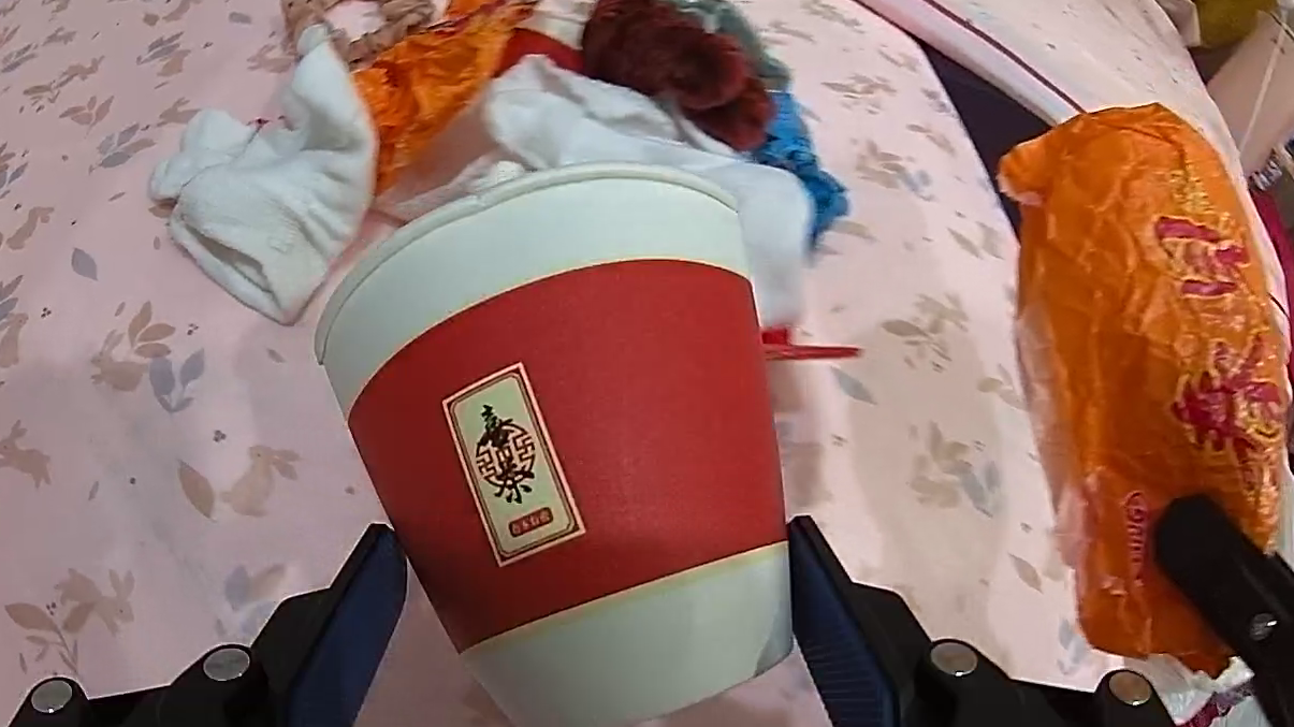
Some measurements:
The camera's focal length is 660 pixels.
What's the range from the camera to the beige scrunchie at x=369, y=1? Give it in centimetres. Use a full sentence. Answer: The beige scrunchie at x=369, y=1 has a depth from the camera of 28.5 cm.
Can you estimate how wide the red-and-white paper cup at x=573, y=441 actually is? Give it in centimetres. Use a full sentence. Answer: The red-and-white paper cup at x=573, y=441 is approximately 7.0 cm in width.
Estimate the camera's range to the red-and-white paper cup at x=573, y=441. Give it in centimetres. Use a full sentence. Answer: The red-and-white paper cup at x=573, y=441 has a depth from the camera of 9.5 cm.
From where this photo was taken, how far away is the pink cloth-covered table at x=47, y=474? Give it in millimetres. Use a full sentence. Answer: The pink cloth-covered table at x=47, y=474 has a depth from the camera of 159 mm.
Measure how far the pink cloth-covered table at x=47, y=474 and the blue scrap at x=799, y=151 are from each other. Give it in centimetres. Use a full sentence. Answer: The distance of the pink cloth-covered table at x=47, y=474 from the blue scrap at x=799, y=151 is about 30.6 cm.
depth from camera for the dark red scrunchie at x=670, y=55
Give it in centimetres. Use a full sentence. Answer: In this image, the depth of the dark red scrunchie at x=670, y=55 is roughly 20.7 cm.
